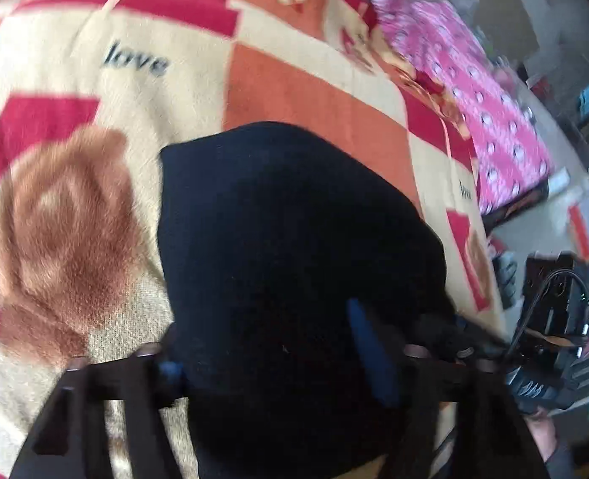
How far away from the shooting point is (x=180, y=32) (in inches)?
5.98

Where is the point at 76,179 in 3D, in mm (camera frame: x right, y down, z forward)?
(-122, -33, 103)

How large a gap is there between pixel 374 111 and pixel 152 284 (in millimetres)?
294

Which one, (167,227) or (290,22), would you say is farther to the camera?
(290,22)

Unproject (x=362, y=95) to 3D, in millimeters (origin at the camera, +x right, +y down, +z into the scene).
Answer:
(84, -170, 266)

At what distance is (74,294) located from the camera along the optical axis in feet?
0.285

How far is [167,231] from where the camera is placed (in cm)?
11.4

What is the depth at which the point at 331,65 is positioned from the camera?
0.797 ft

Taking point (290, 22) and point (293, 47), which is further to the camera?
point (290, 22)

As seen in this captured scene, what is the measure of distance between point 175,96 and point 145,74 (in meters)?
0.033

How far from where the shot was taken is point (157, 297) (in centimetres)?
11.2

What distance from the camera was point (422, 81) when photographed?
2.684ft

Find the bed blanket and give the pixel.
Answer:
[73,68]

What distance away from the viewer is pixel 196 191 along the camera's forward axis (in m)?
0.121

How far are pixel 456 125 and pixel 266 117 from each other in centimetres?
95.7

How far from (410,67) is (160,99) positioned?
40.78 inches

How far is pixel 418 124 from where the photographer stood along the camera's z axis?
0.332 meters
